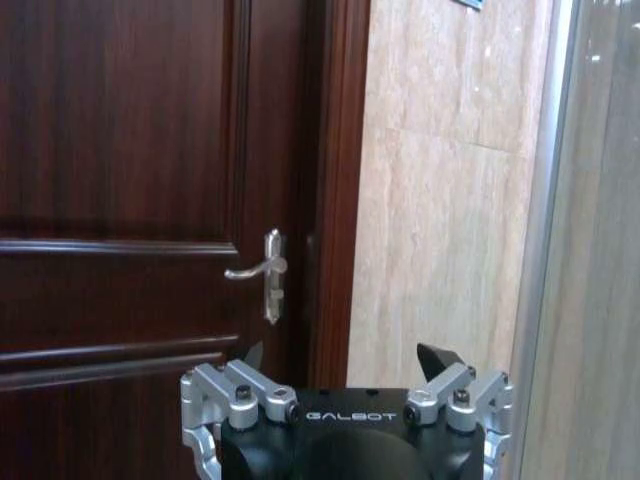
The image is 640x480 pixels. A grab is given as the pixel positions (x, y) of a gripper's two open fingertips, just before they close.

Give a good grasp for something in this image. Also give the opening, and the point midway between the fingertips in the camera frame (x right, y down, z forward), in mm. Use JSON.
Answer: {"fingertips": [[256, 246], [260, 281]], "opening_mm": 54, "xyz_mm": [-133, 30, 642]}

